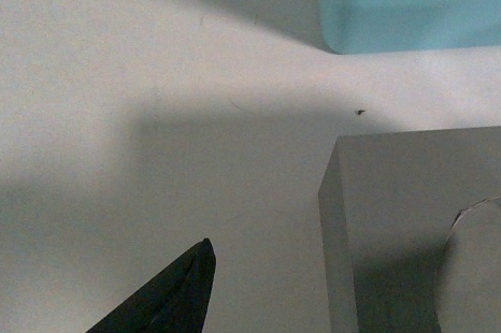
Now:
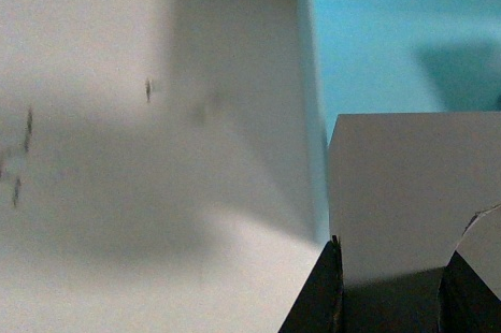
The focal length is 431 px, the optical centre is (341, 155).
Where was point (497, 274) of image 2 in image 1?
moved
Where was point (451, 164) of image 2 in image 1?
moved
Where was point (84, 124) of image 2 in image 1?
out of view
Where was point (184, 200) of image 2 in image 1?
out of view
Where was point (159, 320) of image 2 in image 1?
[109, 149]
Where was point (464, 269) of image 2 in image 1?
on the gripper
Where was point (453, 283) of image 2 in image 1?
on the gripper
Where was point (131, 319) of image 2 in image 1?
[68, 148]
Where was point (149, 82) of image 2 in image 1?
out of view
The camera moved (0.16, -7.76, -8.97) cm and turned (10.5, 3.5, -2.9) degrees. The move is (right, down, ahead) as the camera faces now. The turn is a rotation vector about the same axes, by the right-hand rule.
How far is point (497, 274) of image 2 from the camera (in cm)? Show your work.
Same point in image 1: it moved, so can't triangulate
Depth by eye ≈ 10.5 cm
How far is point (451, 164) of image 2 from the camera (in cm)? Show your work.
Same point in image 1: it moved, so can't triangulate
Depth by eye ≈ 9.2 cm
